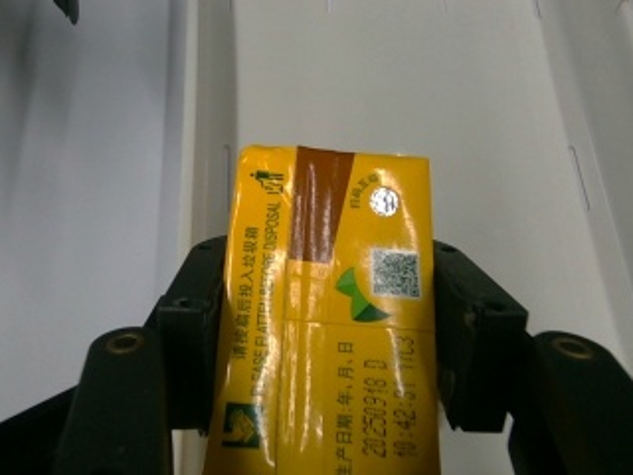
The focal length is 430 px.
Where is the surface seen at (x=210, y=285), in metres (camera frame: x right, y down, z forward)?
(-0.019, 0.009, 0.076)

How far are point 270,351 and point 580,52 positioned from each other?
253 millimetres

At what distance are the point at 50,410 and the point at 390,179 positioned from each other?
0.07 meters

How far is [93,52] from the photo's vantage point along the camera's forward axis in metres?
0.22

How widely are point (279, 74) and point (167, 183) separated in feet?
0.28

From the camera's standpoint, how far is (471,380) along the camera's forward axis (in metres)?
0.07

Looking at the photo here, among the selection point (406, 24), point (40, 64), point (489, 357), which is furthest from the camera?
point (406, 24)

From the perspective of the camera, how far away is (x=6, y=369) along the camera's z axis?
165 mm

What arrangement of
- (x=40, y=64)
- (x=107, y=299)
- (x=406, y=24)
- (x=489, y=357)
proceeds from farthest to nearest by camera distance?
(x=406, y=24) → (x=40, y=64) → (x=107, y=299) → (x=489, y=357)

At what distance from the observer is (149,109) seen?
21.2 cm

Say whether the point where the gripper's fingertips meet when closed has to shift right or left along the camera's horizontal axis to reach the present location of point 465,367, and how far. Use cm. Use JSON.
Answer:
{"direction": "right", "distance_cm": 2.6}

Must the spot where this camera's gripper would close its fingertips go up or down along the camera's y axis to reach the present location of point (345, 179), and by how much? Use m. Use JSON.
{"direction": "up", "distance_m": 0.018}

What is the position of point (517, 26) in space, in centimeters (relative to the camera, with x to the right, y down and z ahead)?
(11.6, -12.3, 26.0)

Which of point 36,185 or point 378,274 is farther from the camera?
point 36,185

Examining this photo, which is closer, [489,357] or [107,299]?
[489,357]

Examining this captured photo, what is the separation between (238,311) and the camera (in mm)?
78

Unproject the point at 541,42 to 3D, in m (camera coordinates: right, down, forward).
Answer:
(0.128, -0.112, 0.257)

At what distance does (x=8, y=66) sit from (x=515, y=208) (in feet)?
0.88

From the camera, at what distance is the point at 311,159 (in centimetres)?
8.8

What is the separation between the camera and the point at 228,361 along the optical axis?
0.07m

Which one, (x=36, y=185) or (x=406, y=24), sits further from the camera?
(x=406, y=24)

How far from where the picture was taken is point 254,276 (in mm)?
80

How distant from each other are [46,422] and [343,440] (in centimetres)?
4.6

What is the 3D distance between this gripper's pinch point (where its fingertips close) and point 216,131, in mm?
113

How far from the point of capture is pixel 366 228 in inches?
3.34

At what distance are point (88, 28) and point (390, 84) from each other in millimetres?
166

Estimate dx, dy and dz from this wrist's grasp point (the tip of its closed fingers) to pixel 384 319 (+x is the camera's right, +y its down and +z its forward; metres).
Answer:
(0.014, 0.009, -0.032)
